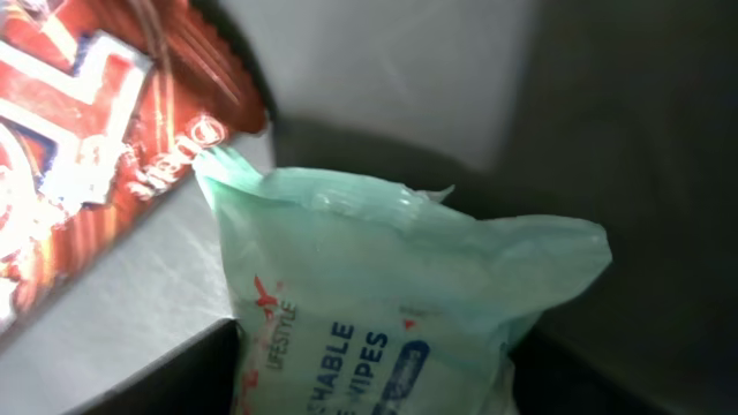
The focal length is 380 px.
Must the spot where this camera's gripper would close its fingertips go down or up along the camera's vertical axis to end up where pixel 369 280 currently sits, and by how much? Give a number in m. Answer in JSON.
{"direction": "up", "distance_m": 0.019}

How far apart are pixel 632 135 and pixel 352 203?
64mm

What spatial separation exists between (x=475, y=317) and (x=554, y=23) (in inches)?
2.51

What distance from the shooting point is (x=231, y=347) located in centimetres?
8.7

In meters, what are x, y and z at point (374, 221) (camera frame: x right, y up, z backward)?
(0.000, -0.003, -0.081)

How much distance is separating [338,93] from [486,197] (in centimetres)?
4.1

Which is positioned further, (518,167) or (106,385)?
(106,385)

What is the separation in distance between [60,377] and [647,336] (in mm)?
163

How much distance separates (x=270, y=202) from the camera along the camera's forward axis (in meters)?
0.083

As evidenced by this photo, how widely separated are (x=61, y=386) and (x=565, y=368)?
137 millimetres

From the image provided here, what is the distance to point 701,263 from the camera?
0.087 m

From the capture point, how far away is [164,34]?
0.240 feet

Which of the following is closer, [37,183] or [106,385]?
[37,183]

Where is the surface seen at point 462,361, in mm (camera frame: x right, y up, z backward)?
(19, -32, -77)

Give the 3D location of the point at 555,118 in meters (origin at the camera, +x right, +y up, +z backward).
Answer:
(0.040, 0.020, -0.082)

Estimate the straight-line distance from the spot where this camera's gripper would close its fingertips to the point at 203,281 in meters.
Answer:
0.046

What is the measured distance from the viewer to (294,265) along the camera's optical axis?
0.078 meters

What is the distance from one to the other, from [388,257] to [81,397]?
0.352 feet

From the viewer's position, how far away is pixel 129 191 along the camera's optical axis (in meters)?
0.081

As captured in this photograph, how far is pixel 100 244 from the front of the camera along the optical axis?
8.7 cm

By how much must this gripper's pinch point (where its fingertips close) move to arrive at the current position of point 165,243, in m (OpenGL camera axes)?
(-0.052, 0.025, -0.001)

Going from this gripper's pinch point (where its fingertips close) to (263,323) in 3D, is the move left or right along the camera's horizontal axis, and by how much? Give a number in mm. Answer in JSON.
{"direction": "left", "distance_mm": 22}

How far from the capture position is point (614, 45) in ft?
0.257

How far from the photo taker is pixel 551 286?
80mm
